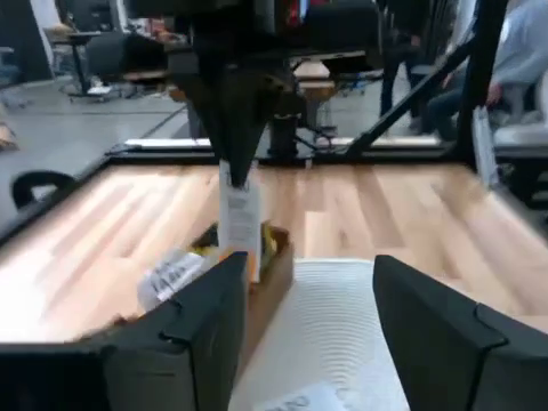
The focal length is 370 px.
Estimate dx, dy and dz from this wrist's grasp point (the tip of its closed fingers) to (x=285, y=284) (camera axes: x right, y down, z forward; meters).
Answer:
(0.000, 0.066, 0.291)

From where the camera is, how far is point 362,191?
63.9cm

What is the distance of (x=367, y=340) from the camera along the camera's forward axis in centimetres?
33.6

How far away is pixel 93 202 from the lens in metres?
0.641

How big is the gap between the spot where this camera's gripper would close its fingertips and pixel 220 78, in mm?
172

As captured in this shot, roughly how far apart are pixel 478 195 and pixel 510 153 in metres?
0.197

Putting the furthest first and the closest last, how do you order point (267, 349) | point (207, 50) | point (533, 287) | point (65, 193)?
1. point (65, 193)
2. point (533, 287)
3. point (267, 349)
4. point (207, 50)

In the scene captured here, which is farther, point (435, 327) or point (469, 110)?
point (469, 110)

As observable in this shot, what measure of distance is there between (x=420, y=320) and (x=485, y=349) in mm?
20

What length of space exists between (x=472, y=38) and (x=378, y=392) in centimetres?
61.6

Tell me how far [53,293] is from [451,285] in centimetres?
44.8

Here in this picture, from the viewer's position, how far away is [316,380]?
0.987 feet

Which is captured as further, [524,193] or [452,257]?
[524,193]

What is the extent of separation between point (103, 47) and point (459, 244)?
0.453 meters

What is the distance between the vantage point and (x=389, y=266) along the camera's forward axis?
0.096 meters

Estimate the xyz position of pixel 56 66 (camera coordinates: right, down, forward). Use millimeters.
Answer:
(-3091, -1975, 5333)

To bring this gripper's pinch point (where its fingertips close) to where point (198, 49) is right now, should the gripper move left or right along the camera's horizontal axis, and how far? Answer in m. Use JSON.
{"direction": "left", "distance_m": 0.060}

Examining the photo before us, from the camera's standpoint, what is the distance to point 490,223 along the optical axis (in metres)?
0.524

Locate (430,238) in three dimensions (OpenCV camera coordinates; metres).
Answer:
(0.214, 0.044, 0.495)

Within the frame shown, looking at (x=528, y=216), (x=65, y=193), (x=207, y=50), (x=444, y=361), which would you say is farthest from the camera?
(x=65, y=193)

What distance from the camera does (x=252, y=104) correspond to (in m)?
0.228

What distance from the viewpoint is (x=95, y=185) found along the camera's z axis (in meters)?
0.709

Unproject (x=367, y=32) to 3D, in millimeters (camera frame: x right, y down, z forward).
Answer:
(48, -90, 190)

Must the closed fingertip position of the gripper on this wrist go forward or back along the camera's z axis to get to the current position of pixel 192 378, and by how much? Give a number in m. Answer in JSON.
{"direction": "back", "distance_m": 0.052}

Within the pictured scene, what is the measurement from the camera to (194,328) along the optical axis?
0.205 ft

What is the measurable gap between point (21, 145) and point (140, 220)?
4.346 m
